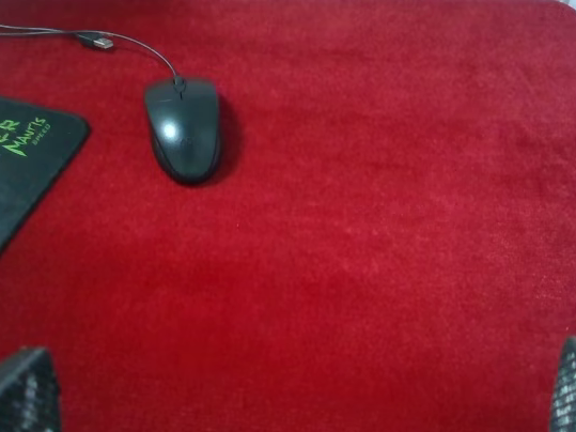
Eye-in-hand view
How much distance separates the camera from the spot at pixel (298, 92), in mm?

Roughly 560 mm.

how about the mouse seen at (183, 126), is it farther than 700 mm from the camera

no

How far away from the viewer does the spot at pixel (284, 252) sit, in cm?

Somewhere near 44.6 cm.

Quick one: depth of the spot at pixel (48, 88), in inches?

21.7 in or so.

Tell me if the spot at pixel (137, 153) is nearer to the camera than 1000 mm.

yes

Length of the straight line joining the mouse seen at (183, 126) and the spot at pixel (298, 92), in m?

That's roughly 0.127 m.

